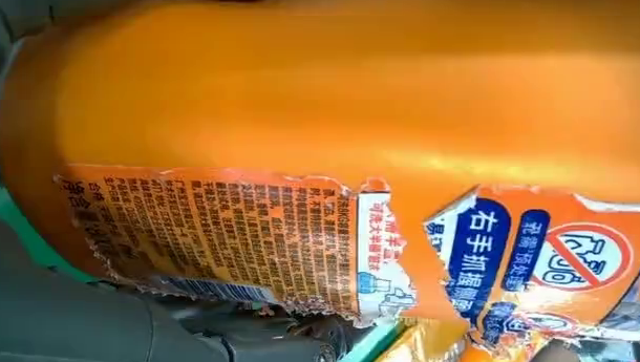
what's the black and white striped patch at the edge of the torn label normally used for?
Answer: scanning the product at checkout
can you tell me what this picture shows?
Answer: a close-up of a big shiny orange container lying on its side, with a torn label covered in chinese text and a few other items around it.
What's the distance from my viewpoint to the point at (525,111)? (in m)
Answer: 0.081 m.
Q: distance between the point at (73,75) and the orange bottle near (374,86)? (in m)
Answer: 0.063 m.
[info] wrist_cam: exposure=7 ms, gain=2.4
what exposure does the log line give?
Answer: the exposure is 7 ms.
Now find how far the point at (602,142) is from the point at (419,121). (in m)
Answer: 0.030 m.
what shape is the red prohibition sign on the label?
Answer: a circle with a slash through it
